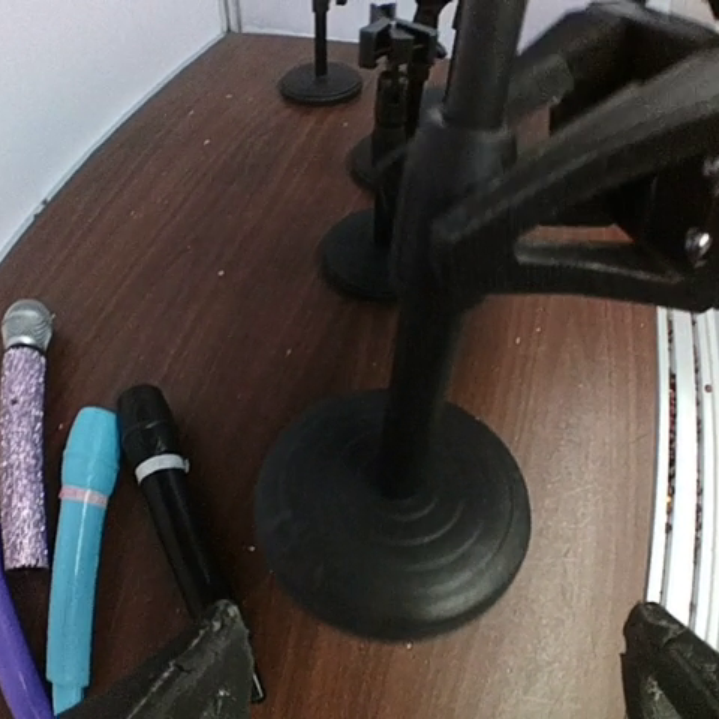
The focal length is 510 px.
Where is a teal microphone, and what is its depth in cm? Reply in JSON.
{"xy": [92, 456], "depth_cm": 29.8}
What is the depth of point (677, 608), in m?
0.328
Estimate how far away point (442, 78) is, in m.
0.651
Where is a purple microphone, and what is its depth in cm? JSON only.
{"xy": [27, 321], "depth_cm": 33.7}
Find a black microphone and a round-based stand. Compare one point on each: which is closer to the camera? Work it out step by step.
Black microphone: at (155, 456), depth ≈ 30.6 cm
Round-based stand: at (391, 569), depth ≈ 16.4 cm
Depths: 16.4 < 30.6
Answer: round-based stand
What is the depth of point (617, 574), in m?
0.340
